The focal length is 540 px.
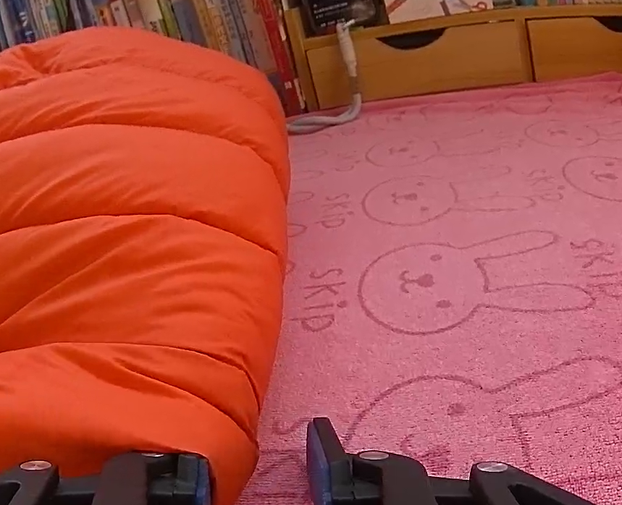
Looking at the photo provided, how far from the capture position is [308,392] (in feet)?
0.64

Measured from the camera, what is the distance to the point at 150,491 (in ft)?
0.28

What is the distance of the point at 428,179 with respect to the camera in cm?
35.8

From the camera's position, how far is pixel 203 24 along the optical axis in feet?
2.00

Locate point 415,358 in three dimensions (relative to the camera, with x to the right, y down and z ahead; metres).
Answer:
(0.040, 0.039, 0.199)

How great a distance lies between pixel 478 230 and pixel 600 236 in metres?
0.07

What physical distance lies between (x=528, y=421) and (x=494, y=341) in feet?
0.14

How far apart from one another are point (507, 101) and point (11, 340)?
0.47 meters

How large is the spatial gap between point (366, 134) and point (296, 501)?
0.39m

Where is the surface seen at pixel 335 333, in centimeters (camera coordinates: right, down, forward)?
(1.0, 3.4, 22.6)

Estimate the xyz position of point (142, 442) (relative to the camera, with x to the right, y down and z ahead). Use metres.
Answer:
(-0.034, 0.039, 0.102)

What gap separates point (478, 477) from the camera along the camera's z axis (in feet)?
0.27

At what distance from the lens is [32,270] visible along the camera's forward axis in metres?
0.17

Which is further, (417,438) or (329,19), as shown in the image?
(329,19)

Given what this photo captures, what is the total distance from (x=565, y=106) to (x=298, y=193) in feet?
0.88

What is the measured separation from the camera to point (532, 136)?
1.304ft

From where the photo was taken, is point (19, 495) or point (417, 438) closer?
point (19, 495)

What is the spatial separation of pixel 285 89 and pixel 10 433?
0.54 metres

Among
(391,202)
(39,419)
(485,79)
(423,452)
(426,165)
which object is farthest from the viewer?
(485,79)

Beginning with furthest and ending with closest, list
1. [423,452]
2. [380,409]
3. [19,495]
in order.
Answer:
1. [380,409]
2. [423,452]
3. [19,495]

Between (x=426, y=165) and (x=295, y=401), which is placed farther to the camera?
(x=426, y=165)

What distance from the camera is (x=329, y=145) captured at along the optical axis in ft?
1.57

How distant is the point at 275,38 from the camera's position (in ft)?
1.86
